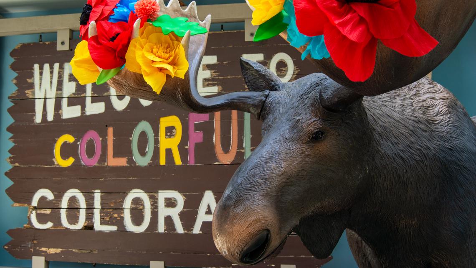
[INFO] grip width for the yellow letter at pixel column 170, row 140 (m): 0.11
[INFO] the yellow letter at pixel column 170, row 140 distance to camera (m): 3.40
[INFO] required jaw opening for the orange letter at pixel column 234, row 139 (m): 0.11
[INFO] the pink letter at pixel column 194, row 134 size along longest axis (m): 0.26
